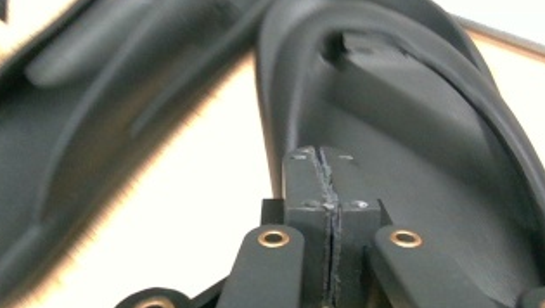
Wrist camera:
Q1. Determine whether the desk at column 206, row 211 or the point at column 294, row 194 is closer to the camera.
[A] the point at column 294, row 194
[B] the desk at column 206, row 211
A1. A

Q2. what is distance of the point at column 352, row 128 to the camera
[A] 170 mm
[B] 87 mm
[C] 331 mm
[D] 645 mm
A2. A

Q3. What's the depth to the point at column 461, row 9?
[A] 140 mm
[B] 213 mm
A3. B

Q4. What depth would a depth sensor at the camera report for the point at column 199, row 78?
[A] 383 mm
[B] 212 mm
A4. B

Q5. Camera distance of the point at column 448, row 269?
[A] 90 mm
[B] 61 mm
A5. B

